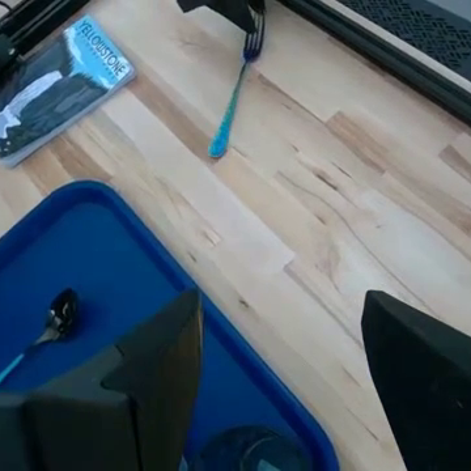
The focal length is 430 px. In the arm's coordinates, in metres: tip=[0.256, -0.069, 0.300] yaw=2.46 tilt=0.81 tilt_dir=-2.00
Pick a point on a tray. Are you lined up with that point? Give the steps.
Tray: pixel (83, 262)
Where the gripper would land, going straight down: (345, 395)
Offset right in the image ≈ -0.285 m
Offset up in the image ≈ 0.147 m
Image right, in the arm's axes = (cos(yaw), sin(yaw)) = (cos(2.46), sin(2.46)) = (-0.777, 0.630)
Image up, in the arm's axes = (-sin(yaw), cos(yaw)) = (-0.630, -0.777)
Move = offset right * image right + offset up * image up = -0.285 * (-0.777, 0.630) + 0.147 * (-0.630, -0.777) = (0.129, -0.294) m
Target = tip + move = (0.256, -0.069) + (0.129, -0.294) = (0.385, -0.363) m
Distance to move = sqrt(0.129^2 + (-0.294)^2) = 0.321 m
Lined up (within 0.02 m)? 0.321 >= 0.02, so no
